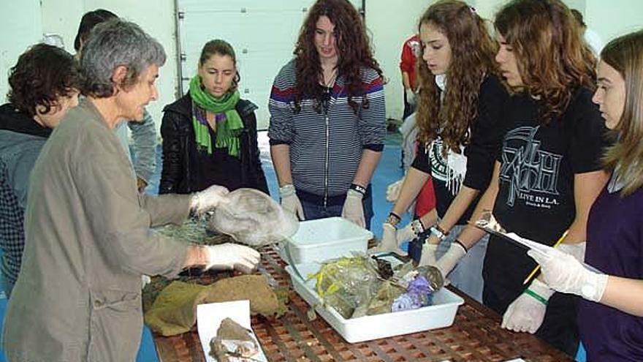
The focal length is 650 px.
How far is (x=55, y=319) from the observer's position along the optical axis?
4.09 ft

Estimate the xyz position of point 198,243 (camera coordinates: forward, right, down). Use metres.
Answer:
(1.82, -0.34, 0.18)

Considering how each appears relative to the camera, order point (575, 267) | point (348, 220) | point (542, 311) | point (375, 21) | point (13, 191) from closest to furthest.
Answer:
point (575, 267)
point (542, 311)
point (13, 191)
point (348, 220)
point (375, 21)

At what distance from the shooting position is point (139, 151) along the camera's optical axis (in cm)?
258

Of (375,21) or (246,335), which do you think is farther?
(375,21)

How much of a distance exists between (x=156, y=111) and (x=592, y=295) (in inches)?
249

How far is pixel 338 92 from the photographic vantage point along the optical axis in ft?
7.70

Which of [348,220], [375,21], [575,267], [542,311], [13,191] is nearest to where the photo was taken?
[575,267]

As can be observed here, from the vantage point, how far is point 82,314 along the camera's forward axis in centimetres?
125

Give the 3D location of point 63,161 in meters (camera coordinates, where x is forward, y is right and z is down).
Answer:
(1.19, -0.47, -0.04)

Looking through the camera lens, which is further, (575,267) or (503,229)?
(503,229)

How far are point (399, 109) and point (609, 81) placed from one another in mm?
6800

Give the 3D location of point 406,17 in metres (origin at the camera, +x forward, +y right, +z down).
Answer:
(7.64, 1.00, -1.91)

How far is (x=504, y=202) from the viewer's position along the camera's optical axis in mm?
1653

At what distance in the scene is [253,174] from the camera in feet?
8.23

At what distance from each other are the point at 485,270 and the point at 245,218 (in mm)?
660

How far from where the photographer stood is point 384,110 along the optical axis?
2.44 meters

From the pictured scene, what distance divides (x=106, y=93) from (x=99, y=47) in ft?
0.29

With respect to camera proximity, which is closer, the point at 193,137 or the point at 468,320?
the point at 468,320

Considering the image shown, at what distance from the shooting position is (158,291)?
5.39 ft

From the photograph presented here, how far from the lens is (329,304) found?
1442 mm

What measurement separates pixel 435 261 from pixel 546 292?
18.2 inches

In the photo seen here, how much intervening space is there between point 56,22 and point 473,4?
404 cm
